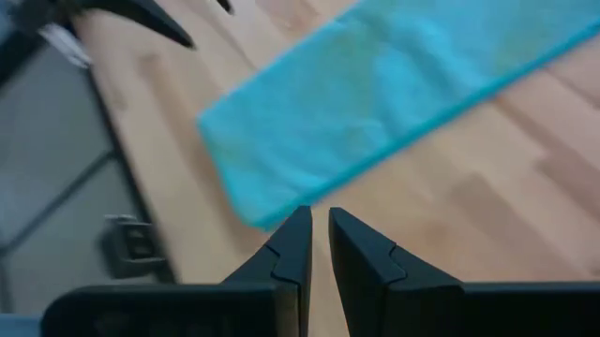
How far does the light blue towel at (409, 59) sit to either side of the jaws (mm)?

84 millimetres right.

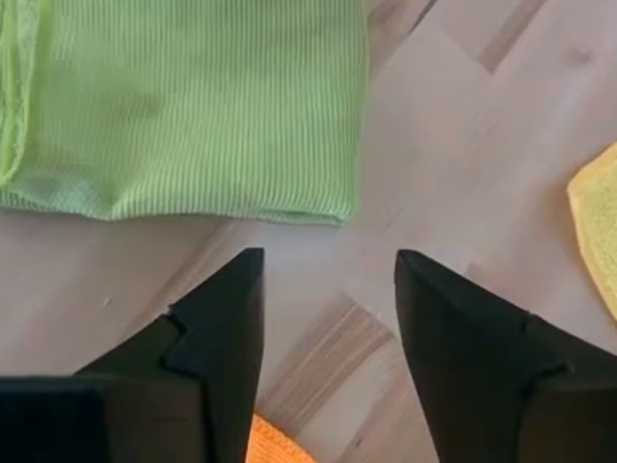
How far does the green towel at (171, 80) sit to either side of the jaws (mm)?

58 millimetres left.

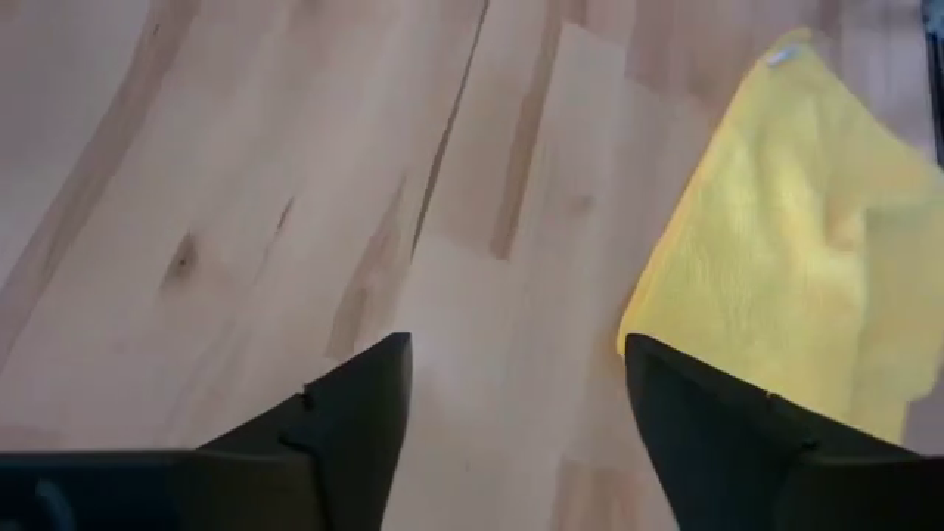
How far does the yellow towel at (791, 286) sit to either side of the jaws (mm)?

174 millimetres right.

